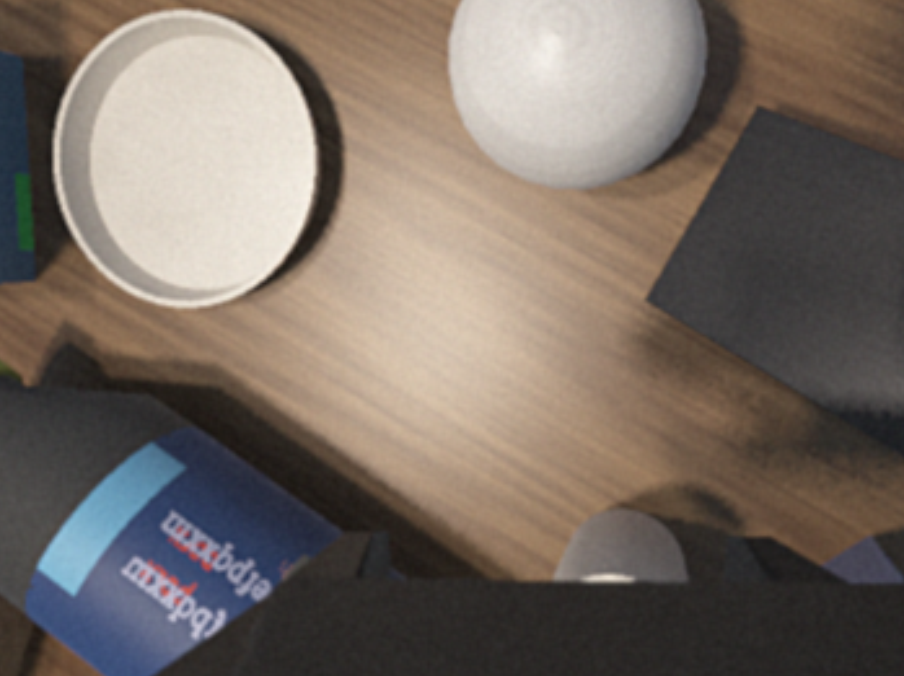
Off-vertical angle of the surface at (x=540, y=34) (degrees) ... 81 deg
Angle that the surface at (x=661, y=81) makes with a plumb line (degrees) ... 41 deg
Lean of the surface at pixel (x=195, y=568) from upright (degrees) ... 50 deg
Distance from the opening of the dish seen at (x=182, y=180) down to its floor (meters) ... 0.010m
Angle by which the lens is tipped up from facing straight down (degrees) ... 17 deg
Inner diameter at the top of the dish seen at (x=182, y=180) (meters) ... 0.083m
